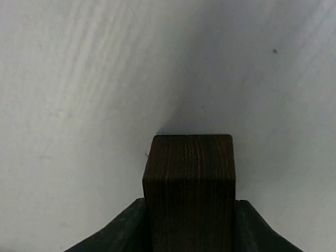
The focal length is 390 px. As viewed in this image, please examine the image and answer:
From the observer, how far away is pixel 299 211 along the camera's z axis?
0.159 metres

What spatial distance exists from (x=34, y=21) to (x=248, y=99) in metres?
0.076

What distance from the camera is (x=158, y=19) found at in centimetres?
12.8

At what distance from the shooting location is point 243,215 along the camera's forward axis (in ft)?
0.385

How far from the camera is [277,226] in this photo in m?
0.165

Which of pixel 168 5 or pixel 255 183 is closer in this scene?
pixel 168 5

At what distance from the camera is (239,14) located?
12.4cm

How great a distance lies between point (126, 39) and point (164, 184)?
0.163 feet

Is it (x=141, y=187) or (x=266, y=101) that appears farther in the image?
(x=141, y=187)

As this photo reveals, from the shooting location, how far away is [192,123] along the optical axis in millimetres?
145

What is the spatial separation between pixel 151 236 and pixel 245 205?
3.5 centimetres

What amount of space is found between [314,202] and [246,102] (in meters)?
0.056

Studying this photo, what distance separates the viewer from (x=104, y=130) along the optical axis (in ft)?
0.494

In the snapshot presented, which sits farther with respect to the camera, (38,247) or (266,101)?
(38,247)

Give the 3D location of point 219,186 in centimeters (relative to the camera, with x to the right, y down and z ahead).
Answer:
(1.6, 1.9, 11.9)

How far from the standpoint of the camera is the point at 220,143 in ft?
0.455

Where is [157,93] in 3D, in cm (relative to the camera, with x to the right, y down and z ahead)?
(-0.4, -1.1, 14.1)
